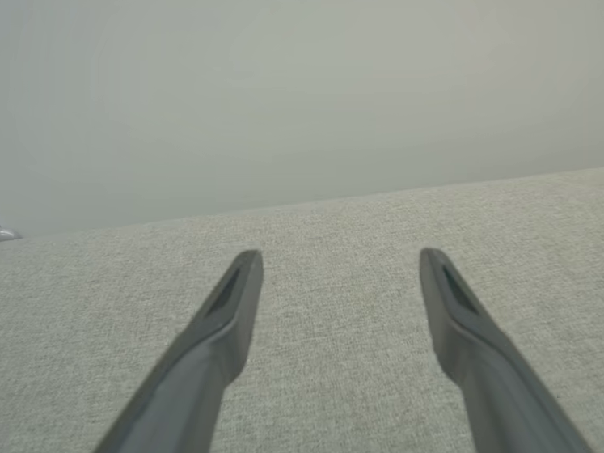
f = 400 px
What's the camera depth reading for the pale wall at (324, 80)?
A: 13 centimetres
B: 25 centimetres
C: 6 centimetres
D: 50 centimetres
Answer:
D: 50 centimetres
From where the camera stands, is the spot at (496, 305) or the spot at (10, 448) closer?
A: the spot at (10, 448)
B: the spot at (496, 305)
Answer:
A: the spot at (10, 448)
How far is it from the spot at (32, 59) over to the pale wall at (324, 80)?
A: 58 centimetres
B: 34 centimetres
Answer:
B: 34 centimetres
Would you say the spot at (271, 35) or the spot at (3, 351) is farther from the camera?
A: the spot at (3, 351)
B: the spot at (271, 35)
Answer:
B: the spot at (271, 35)
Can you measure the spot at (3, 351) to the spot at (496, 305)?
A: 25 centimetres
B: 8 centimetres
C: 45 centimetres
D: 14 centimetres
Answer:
A: 25 centimetres
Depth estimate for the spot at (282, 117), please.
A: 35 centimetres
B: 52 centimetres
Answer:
B: 52 centimetres
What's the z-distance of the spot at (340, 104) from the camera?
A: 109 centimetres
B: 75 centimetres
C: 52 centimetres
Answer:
C: 52 centimetres
